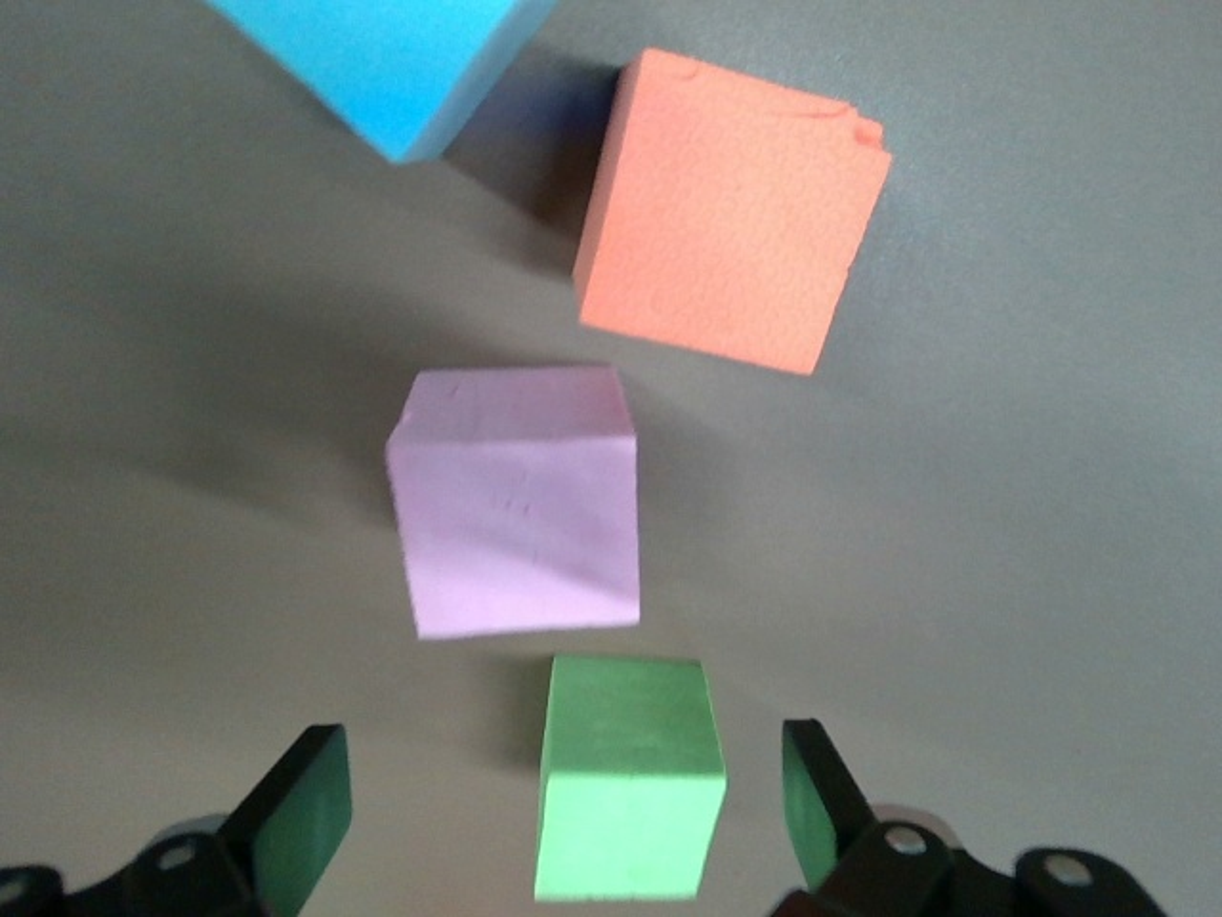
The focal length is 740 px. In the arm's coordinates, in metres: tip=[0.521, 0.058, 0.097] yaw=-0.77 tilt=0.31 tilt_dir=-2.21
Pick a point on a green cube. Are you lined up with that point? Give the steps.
Green cube: at (632, 776)
Spot straight below the gripper: (567, 600)
Gap right in the image ≈ 0.018 m
Gap up in the image ≈ -0.073 m
Image right, in the arm's axes = (cos(yaw), sin(yaw)) = (cos(-0.77), sin(-0.77)) = (0.718, -0.696)
Image up, in the arm's axes = (-sin(yaw), cos(yaw)) = (0.696, 0.718)
Move = gap right · image right + gap up · image up = 0.018 · (0.718, -0.696) + (-0.073) · (0.696, 0.718) = (-0.038, -0.065) m
Target = tip + move = (0.521, 0.058) + (-0.038, -0.065) = (0.483, -0.007) m
Length of the move = √((-0.038)² + (-0.065)²) = 0.075 m
Lined up (within 0.02 m)? 0.075 ≥ 0.02, so no
